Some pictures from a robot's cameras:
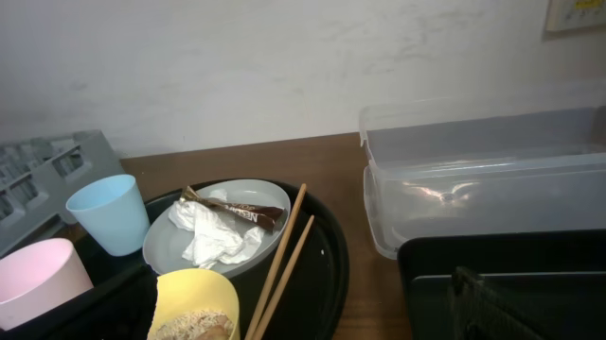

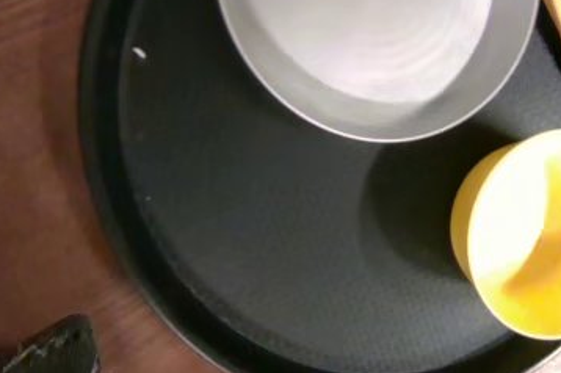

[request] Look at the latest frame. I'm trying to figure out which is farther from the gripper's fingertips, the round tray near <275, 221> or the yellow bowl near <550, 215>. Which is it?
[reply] The yellow bowl.
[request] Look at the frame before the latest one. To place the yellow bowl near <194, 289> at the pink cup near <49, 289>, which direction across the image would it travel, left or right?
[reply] Left.
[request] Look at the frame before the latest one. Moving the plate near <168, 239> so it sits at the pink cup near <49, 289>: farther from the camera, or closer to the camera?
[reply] Closer.
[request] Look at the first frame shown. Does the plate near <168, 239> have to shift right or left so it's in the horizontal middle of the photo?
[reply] Right.
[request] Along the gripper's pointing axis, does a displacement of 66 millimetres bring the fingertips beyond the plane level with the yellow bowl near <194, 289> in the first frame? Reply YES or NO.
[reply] NO.
